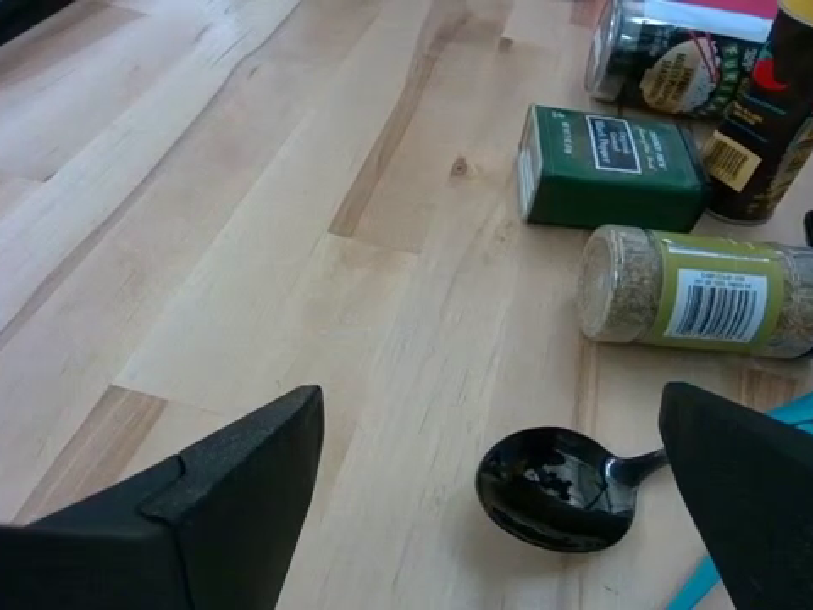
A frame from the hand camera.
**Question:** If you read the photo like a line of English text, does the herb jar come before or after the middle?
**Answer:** after

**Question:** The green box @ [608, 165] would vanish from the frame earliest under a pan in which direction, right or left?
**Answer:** left

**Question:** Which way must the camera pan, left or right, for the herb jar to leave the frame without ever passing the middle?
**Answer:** left

